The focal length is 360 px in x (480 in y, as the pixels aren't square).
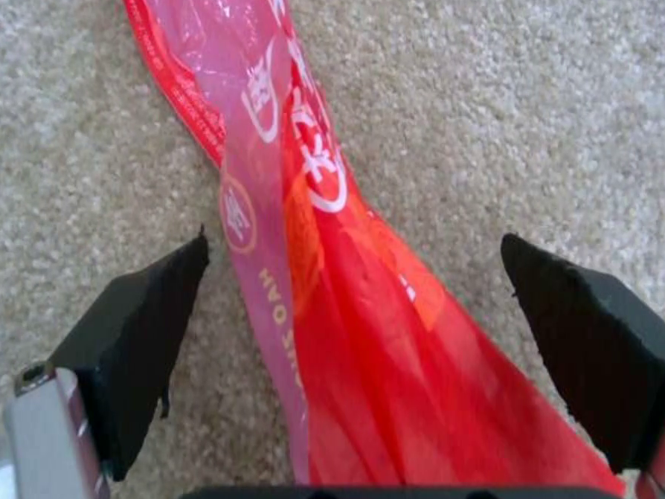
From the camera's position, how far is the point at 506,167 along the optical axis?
15.0 centimetres

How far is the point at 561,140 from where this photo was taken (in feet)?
0.515

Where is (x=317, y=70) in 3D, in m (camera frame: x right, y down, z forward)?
(-0.006, -0.056, 0.149)

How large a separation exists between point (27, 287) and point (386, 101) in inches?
5.54

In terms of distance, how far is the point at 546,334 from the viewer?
104 millimetres

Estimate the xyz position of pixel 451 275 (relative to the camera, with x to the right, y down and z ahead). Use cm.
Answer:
(4.5, 0.7, 13.7)

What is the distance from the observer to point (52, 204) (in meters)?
0.126

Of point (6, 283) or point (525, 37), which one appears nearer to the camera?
point (6, 283)

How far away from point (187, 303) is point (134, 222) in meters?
0.038

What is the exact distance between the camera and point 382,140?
145 mm

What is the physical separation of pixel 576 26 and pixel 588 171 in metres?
0.058

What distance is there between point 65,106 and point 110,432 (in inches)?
4.31

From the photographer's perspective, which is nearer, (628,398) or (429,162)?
(628,398)

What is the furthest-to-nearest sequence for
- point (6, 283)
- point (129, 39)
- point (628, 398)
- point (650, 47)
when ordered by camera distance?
point (650, 47), point (129, 39), point (6, 283), point (628, 398)

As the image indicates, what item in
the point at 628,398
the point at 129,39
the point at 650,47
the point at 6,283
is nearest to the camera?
the point at 628,398

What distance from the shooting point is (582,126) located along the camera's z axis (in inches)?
6.30

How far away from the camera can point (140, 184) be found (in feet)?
0.435

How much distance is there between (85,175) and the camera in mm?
130

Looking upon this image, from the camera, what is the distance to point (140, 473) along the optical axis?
11.3 centimetres

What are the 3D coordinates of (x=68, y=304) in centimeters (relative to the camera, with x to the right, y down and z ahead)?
(-9.0, 1.4, 12.0)

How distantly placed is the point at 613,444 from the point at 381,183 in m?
0.091

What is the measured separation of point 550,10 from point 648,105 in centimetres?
5.6

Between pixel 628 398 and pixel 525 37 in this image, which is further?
pixel 525 37
